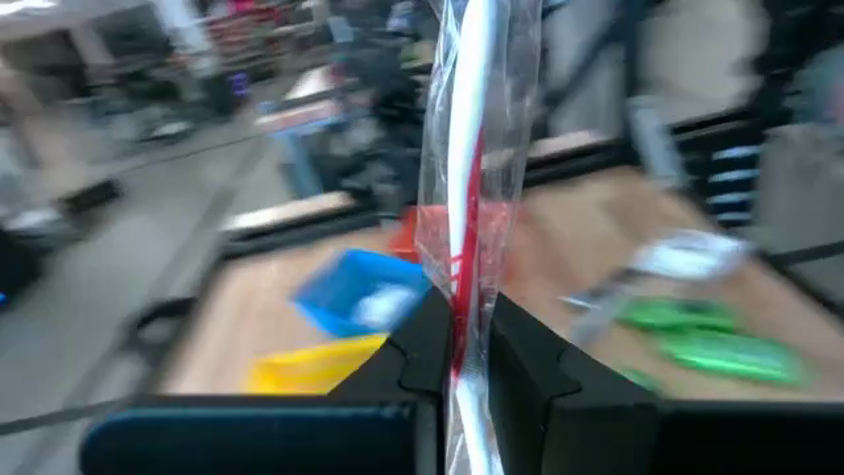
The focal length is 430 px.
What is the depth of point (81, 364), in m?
2.137
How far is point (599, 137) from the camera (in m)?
0.775
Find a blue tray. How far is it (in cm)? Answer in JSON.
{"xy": [356, 290], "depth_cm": 58.4}
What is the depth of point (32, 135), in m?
4.056
